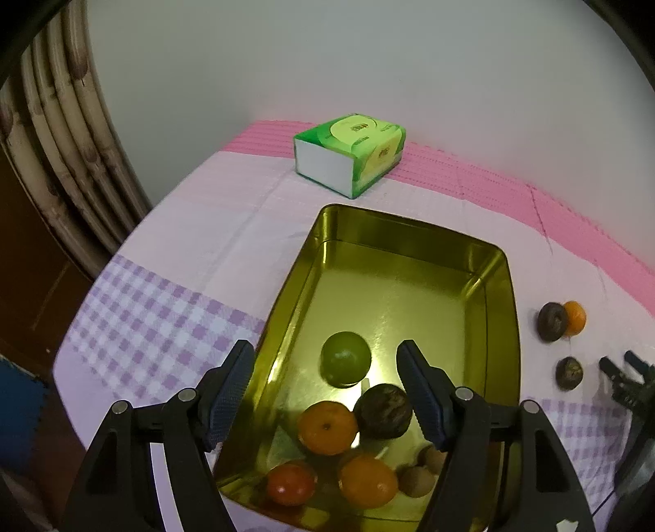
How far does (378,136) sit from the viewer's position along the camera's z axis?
0.276 metres

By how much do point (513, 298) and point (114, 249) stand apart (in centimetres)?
117.7

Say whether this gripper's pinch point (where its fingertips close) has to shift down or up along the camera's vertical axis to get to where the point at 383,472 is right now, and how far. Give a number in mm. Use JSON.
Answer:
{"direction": "down", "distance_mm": 83}

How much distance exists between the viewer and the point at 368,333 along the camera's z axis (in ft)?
0.654

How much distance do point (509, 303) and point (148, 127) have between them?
933 millimetres

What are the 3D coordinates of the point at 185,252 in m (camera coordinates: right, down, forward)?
(-0.156, -0.028, 0.249)

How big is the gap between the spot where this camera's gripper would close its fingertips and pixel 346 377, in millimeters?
44

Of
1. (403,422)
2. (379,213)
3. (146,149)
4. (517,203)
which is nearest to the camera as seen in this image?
(403,422)

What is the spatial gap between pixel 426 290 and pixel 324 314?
0.097 m

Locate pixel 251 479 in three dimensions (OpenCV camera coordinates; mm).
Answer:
(-53, 144, 131)

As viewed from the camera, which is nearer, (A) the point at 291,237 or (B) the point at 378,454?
(B) the point at 378,454

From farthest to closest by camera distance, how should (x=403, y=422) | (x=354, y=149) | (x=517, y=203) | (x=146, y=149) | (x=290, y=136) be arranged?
1. (x=146, y=149)
2. (x=290, y=136)
3. (x=517, y=203)
4. (x=354, y=149)
5. (x=403, y=422)

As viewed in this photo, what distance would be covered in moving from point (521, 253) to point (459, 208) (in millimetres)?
103

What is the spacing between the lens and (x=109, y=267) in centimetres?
23.8

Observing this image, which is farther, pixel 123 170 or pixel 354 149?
pixel 123 170

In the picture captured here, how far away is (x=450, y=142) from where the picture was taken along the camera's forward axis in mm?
367

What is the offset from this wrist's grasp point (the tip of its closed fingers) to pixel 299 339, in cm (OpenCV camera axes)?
(-2.1, 1.5, 6.6)

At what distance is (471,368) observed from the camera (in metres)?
0.179

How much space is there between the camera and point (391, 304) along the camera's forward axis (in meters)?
0.214

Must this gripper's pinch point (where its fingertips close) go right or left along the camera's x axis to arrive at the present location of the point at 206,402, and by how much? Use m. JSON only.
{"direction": "left", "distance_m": 0.037}

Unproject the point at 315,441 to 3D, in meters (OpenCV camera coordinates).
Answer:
(-0.007, 0.101, 0.131)

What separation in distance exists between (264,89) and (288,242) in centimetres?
38.0

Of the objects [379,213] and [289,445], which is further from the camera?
[379,213]

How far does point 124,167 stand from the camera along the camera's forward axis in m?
0.678

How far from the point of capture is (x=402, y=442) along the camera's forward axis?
150 mm

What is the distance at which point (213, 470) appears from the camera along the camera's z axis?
0.324 ft

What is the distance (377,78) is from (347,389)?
45.1 cm
